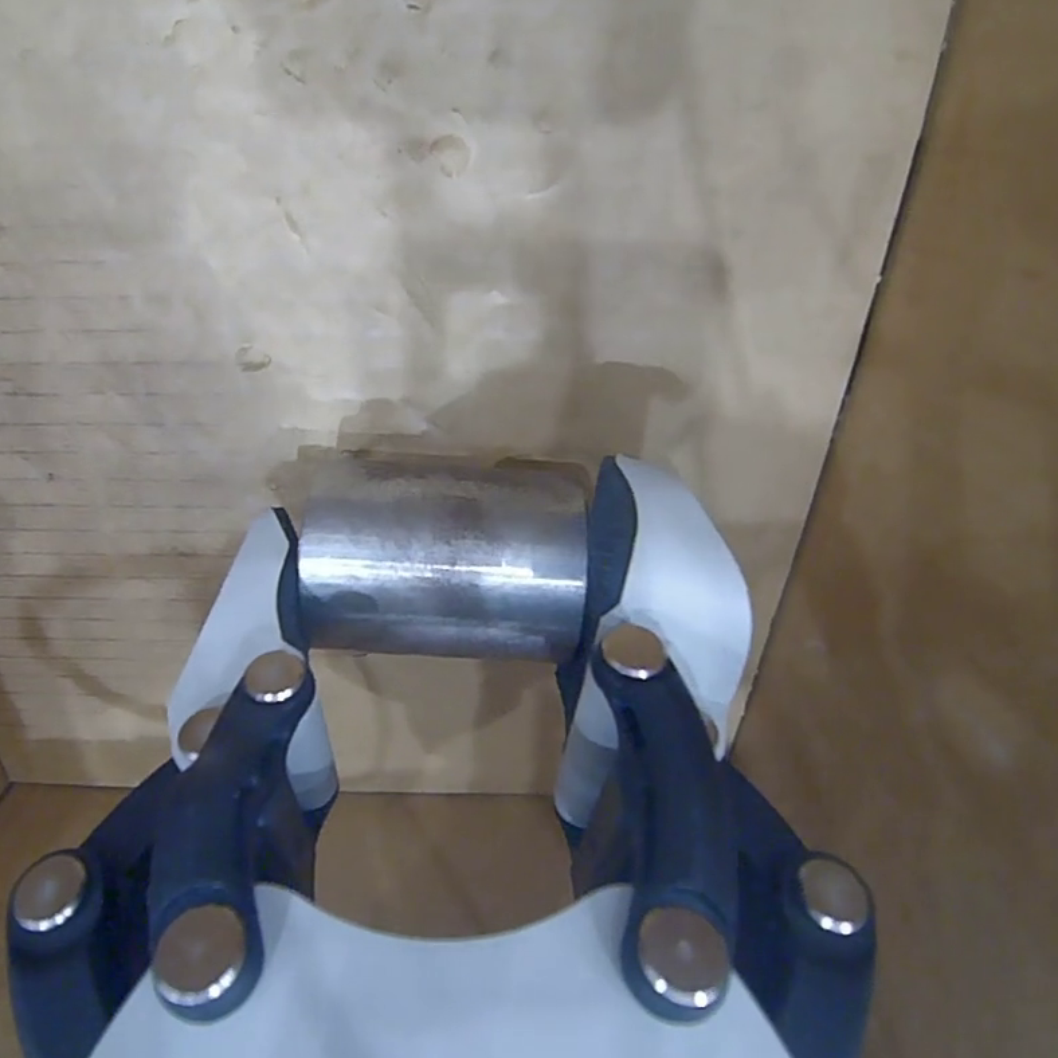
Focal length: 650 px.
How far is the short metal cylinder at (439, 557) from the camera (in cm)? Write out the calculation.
Physical size ≈ 4.8 cm
Edges: (298, 551), (585, 564)
Size in the image = √((585 − 298)² + (564 − 551)²) = 287 px
Depth = focal length × physical size ÷ size in the image = 650 × 4.8 ÷ 287 = 10.9 cm
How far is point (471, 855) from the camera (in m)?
0.185
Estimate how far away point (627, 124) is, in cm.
10.9
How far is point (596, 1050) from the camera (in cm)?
5.2
